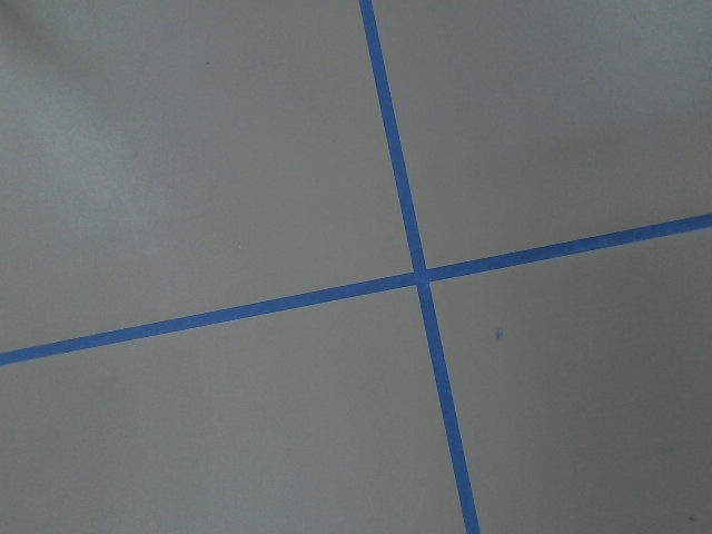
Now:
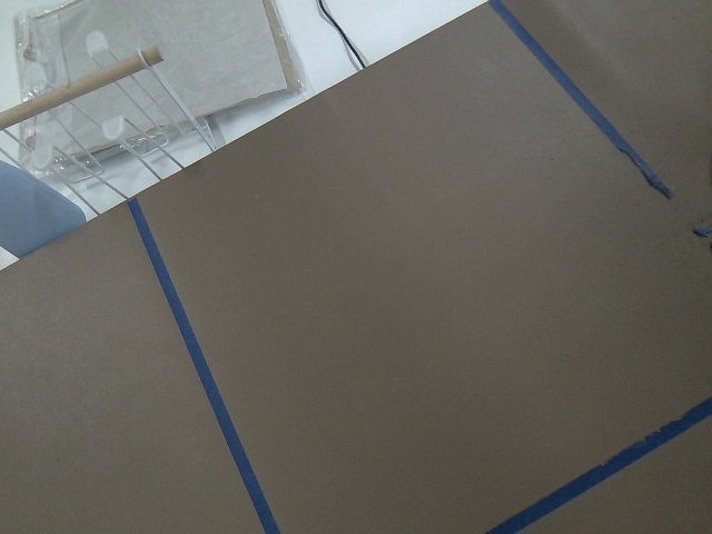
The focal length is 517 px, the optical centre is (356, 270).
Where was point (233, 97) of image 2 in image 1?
out of view
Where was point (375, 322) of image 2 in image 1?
[555, 24]
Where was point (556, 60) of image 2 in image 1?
out of view
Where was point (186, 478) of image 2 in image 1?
[326, 117]
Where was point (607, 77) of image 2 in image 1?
out of view
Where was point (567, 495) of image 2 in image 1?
[689, 230]
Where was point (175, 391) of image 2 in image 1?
[332, 34]
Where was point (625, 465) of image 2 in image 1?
out of view
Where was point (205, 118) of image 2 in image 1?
out of view
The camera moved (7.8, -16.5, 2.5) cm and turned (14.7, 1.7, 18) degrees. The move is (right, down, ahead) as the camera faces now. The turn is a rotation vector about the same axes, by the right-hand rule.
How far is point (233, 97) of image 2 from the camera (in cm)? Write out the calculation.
Match in image 1: out of view, so can't triangulate
Depth ≈ 62.1 cm
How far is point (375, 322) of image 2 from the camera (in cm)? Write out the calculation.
Match in image 1: (555, 24)
Lens distortion: small
Corrected for the turn = (555, 24) rotated by (-14.7, -1.7, -18) degrees = (463, 131)
Disparity in y = 131 - 322 = -191 px
Pixels from centre = 131 - 270 = -139 px
Depth = (focal length × move down - pixels from centre × move ahead) / disparity = (517 × (-16.5) - (-139) × 2.5) / (-191) = (-8530.5 - (-347.5)) / (-191) = -8183 / (-191) = 42.8 cm
